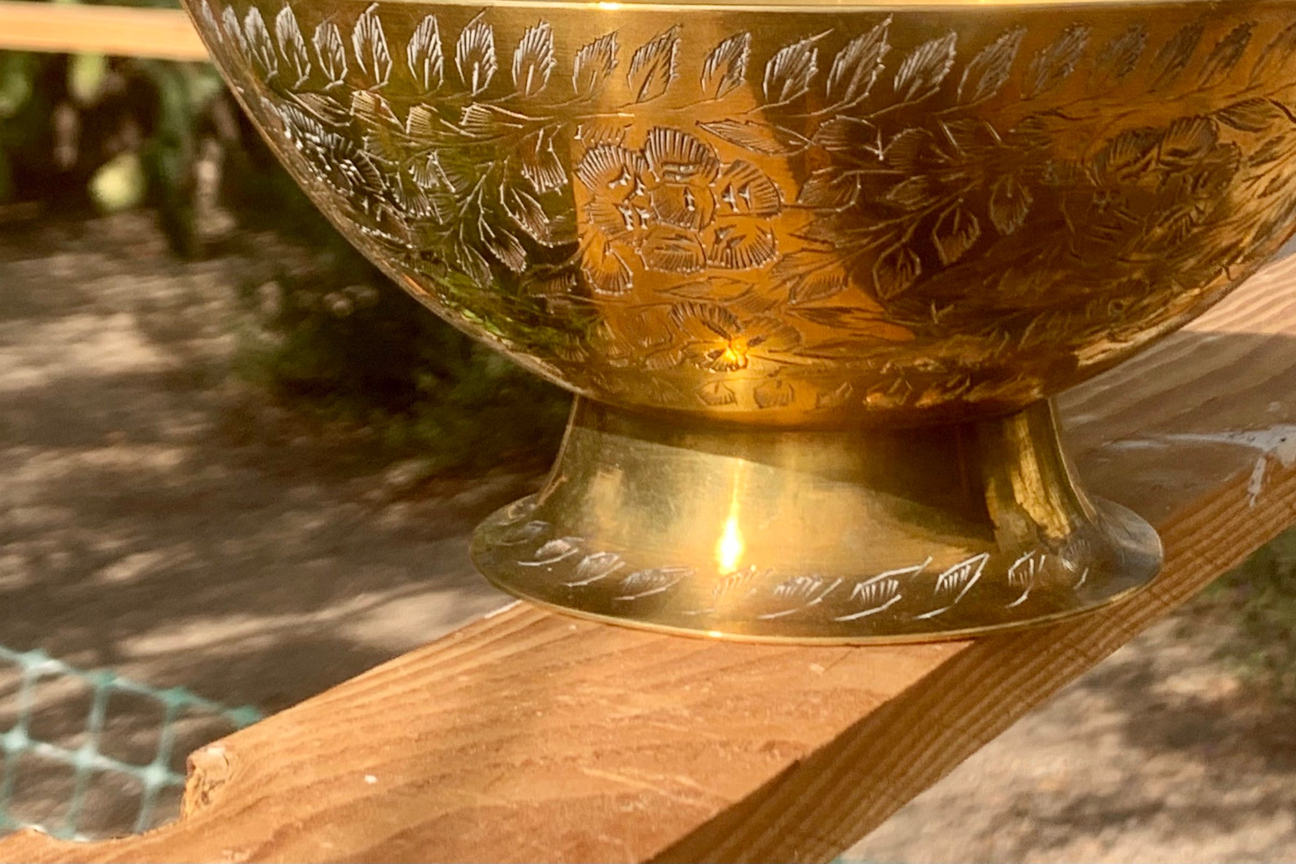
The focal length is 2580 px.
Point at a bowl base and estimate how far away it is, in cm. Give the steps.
Location: (815, 530)
Edge pixels: (477, 530), (1153, 534)
Size in pixels = √((1153 − 477)² + (534 − 530)²) = 676 px
Actual size ≈ 12.6 cm
Distance from the camera = focal length × actual size / size in pixels = 2580 × 12.6 / 676 = 48.1 cm
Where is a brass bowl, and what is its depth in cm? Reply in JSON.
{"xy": [820, 219], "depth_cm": 42.4}
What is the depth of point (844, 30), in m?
0.41
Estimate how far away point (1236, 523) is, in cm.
55.3
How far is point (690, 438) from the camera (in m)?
0.48
